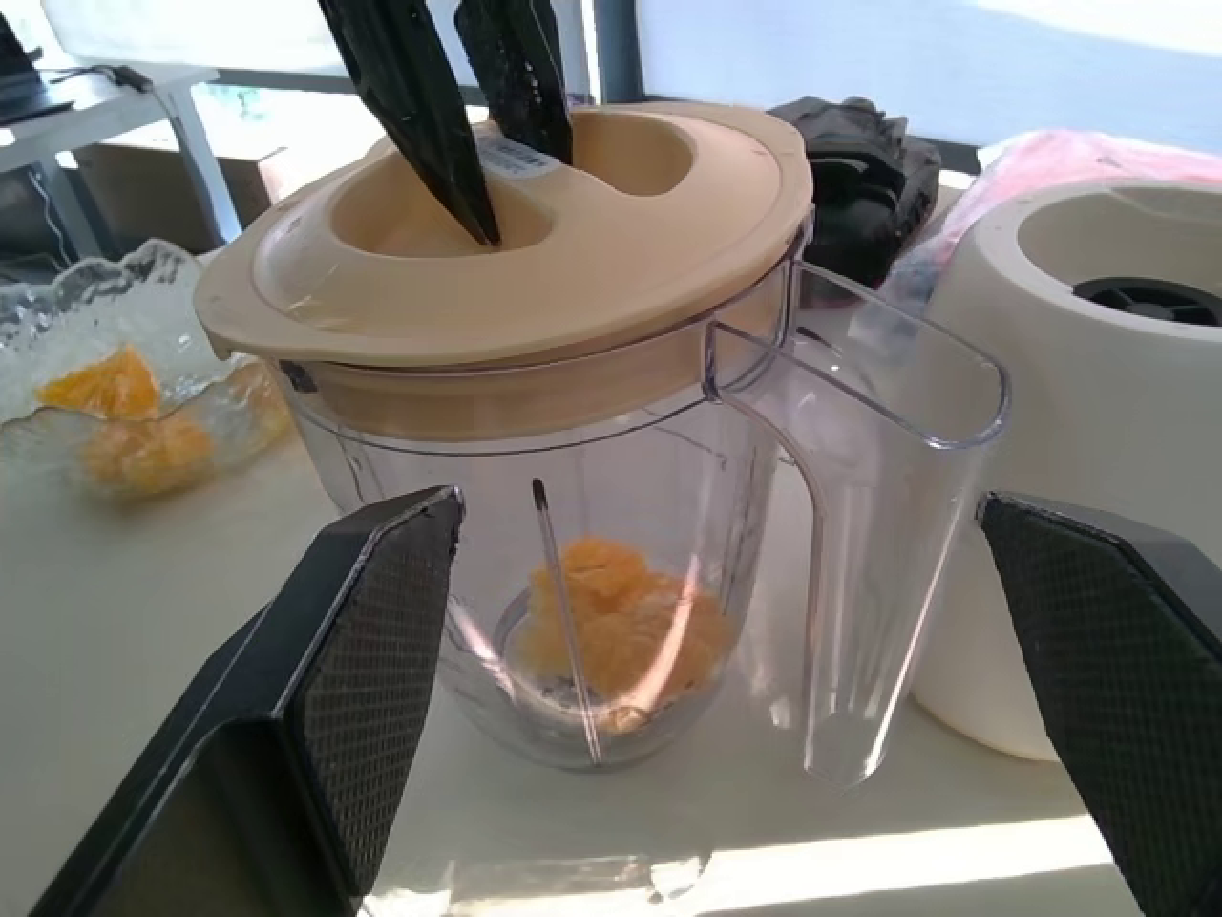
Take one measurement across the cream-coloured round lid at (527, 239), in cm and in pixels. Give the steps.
Actual size: about 12.2 cm
Endpoints: (196, 295), (810, 193)
Size in pixels = sqrt((810 - 196)^2 + (295 - 193)^2) = 622 px
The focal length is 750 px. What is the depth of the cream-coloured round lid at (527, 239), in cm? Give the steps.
Distance = focal length * actual size / size in pixels = 750 * 12.2 / 622 = 14.7 cm
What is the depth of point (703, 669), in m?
0.227
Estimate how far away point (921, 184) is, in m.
0.506
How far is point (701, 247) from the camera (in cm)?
13.0
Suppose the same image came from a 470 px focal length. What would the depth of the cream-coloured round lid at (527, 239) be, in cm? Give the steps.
Distance = focal length * actual size / size in pixels = 470 * 12.2 / 622 = 9.2 cm
